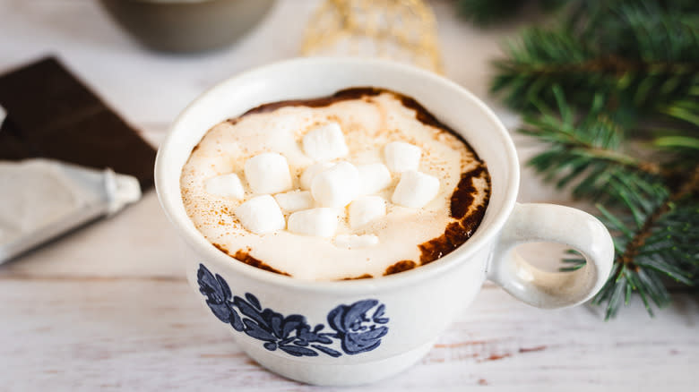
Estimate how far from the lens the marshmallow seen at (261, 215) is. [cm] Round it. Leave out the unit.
24
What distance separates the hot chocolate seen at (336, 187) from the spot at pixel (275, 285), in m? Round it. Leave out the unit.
0.04
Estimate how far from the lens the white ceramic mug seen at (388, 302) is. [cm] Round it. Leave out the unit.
22
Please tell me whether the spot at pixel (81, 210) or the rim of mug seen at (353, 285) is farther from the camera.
spot at pixel (81, 210)
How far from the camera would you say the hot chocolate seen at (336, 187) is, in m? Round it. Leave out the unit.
0.24
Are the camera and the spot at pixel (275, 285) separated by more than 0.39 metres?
No.
